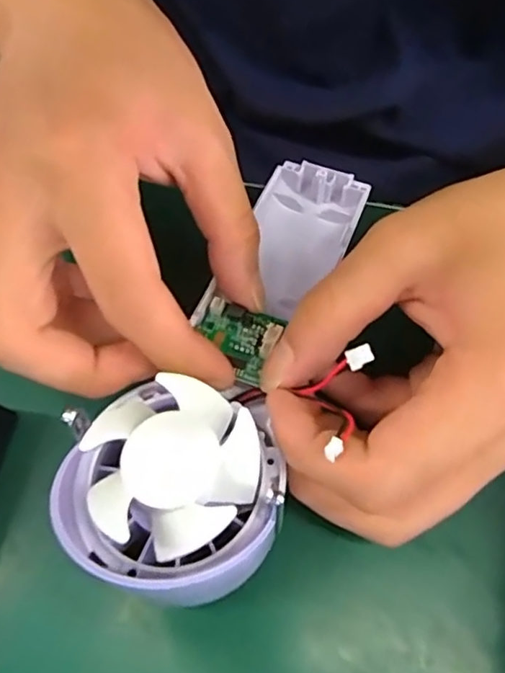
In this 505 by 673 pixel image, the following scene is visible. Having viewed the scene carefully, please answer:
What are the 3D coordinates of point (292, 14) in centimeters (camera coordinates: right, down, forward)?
(2.2, -17.1, 28.3)

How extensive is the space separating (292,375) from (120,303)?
0.186 feet

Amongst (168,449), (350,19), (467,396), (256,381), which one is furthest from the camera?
(350,19)

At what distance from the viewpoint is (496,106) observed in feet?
0.99

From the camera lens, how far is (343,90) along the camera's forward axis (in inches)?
11.82

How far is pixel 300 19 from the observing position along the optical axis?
0.28 m

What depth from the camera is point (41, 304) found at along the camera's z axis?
0.17m

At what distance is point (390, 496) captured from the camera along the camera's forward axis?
0.15m

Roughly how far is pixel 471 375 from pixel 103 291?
0.10m

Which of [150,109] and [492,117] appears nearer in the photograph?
[150,109]

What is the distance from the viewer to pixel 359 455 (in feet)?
0.50

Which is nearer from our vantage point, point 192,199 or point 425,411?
point 425,411

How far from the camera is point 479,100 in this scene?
0.30 meters

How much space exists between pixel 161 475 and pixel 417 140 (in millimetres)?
245

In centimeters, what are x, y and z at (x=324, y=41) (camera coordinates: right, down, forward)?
(4.0, -16.0, 28.8)

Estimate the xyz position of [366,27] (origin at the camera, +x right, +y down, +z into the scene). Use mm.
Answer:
(61, -165, 281)

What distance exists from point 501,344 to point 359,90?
207 mm

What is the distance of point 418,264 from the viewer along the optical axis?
0.16m

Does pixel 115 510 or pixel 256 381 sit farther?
pixel 256 381

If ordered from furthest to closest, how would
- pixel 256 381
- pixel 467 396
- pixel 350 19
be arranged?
1. pixel 350 19
2. pixel 256 381
3. pixel 467 396

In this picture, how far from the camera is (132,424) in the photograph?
0.17 meters

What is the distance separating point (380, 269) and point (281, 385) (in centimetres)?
4.8

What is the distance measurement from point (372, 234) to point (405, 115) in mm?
166
